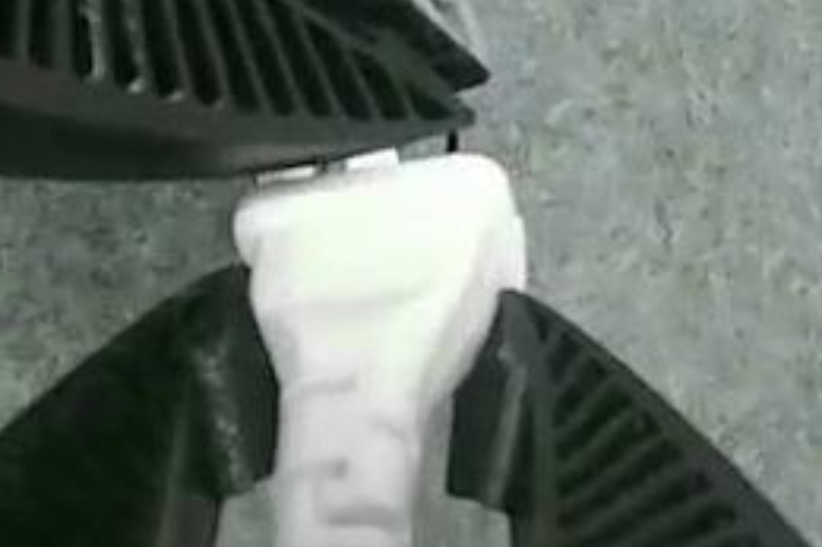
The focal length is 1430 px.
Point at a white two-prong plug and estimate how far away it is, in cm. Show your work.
Position in the image: (374, 273)
Edges: (370, 157), (413, 518)
Size in the image = sqrt((413 - 370)**2 + (518 - 157)**2) = 364 px
Physical size ~ 3.3 cm
Distance from the camera = focal length * physical size / size in the image = 1430 * 3.3 / 364 = 13.0 cm
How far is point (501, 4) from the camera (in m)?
0.37
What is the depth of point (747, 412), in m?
0.39
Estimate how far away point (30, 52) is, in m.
0.10
